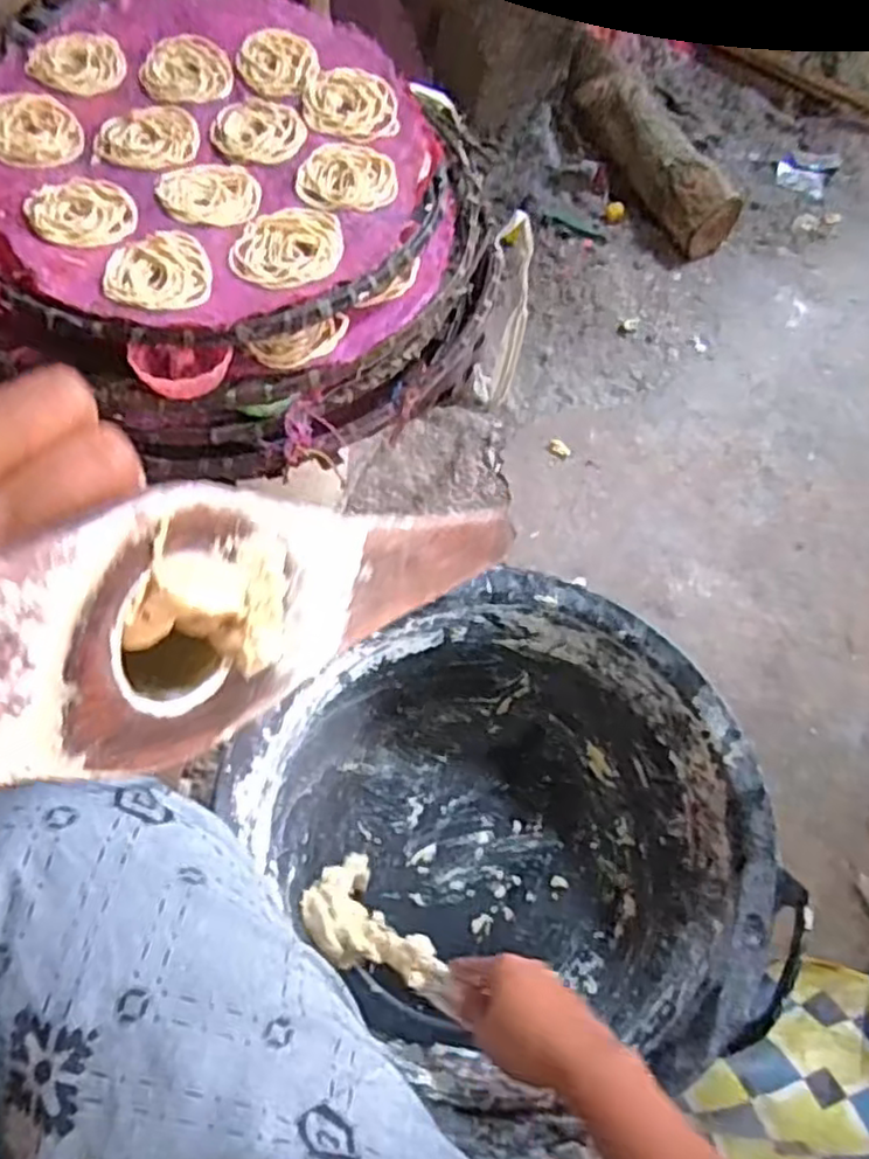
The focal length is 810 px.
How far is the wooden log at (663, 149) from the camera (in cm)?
121.8
